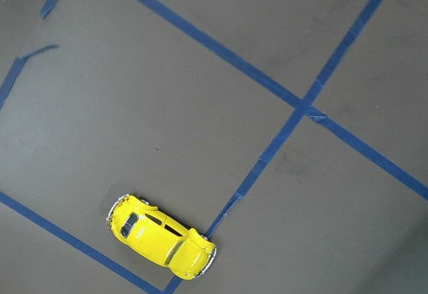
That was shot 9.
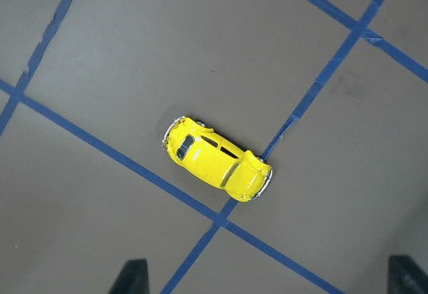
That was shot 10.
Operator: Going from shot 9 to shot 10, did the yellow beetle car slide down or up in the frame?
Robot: up
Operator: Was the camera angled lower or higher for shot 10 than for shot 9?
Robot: lower
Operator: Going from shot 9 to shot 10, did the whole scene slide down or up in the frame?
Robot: up
